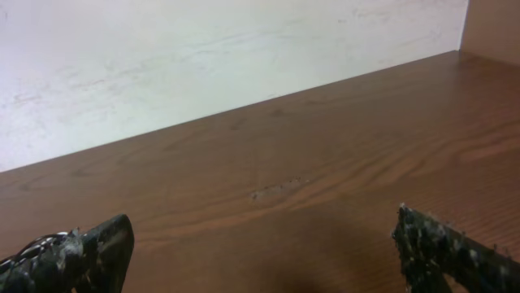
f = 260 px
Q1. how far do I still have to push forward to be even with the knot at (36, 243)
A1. 0.184 m.

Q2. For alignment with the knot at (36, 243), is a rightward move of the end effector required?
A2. no

